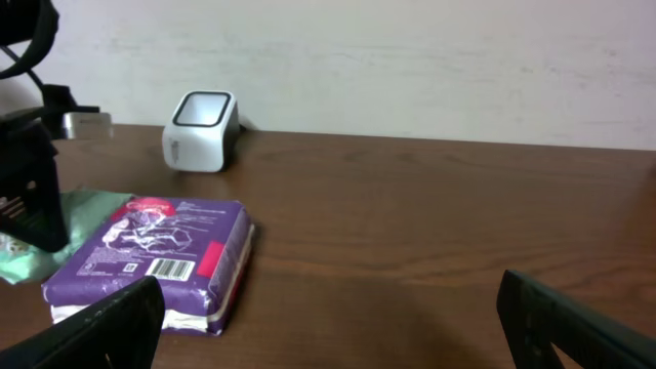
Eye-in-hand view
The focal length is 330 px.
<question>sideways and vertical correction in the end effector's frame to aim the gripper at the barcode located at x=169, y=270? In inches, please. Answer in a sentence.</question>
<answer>To line the gripper up with the barcode located at x=169, y=270 in its own frame, it should move 4.5 in to the left and 3.4 in down.</answer>
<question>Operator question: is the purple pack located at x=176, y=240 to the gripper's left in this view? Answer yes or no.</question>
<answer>yes</answer>
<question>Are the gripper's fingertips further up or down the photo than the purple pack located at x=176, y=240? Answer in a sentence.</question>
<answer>The gripper's fingertips are further down in the photo.</answer>
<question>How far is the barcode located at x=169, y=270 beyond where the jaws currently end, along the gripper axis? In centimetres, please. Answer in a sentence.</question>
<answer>Only counting the approach direction, the barcode located at x=169, y=270 is forward of the fingertip plane by 12.1 cm.</answer>
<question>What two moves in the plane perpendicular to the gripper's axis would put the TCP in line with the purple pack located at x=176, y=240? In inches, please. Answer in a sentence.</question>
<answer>The sideways and vertical offset from the gripper's axis to the purple pack located at x=176, y=240 is 4.8 in to the left and 3.2 in down.</answer>
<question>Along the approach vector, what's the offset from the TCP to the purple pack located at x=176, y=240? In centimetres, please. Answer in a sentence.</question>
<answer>In the pointing direction, the distance still to close between the jaws and the purple pack located at x=176, y=240 is 15.2 cm.</answer>
